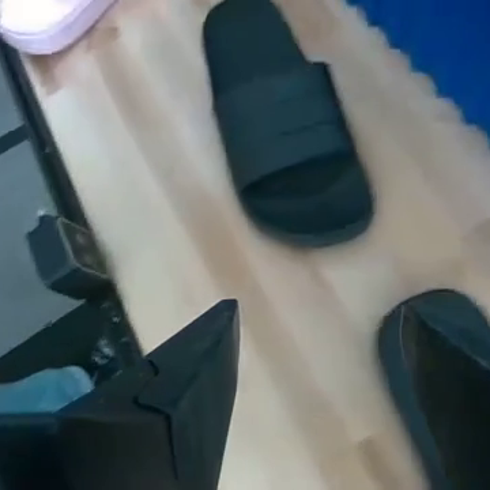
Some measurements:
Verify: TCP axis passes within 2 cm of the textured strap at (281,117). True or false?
False.
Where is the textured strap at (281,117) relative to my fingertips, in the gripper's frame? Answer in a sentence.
Move 1.7 cm to the left, 3.0 cm up and 21.2 cm forward.
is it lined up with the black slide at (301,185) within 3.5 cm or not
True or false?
True.
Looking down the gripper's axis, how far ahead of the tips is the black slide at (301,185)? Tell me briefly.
20.1 cm ahead.
